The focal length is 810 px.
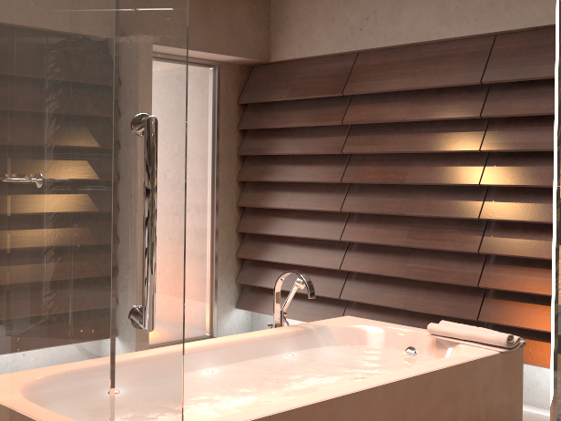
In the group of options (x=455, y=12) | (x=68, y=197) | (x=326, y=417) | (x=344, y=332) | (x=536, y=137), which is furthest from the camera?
(x=455, y=12)

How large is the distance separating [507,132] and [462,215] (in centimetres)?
53

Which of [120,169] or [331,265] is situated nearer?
[120,169]

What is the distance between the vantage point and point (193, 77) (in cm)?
566

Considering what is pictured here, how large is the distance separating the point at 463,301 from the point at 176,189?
3.47 m

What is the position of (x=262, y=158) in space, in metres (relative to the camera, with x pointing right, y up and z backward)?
(-0.13, 0.38, -5.89)

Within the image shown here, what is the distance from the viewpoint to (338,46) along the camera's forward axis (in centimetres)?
537

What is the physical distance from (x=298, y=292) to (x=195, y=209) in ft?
3.06

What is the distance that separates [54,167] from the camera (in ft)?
4.84

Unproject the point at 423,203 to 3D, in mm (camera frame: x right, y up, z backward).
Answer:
(845, 43, -4908)

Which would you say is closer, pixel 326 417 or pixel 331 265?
pixel 326 417

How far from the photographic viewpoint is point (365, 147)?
516 cm

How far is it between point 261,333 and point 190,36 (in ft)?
8.11

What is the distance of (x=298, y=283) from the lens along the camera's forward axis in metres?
3.69

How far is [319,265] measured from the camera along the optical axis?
5.43 m

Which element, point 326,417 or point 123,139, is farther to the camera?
point 326,417

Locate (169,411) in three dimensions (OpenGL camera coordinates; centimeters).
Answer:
(-22, -39, -158)

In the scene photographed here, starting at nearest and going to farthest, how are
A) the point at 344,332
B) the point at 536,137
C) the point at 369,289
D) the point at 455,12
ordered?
1. the point at 344,332
2. the point at 536,137
3. the point at 455,12
4. the point at 369,289

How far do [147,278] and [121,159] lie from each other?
0.23 m

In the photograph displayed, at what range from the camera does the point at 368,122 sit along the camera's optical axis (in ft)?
16.8

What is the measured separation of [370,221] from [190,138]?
4.62 feet

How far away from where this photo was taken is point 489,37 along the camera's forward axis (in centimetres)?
471

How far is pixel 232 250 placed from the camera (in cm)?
596
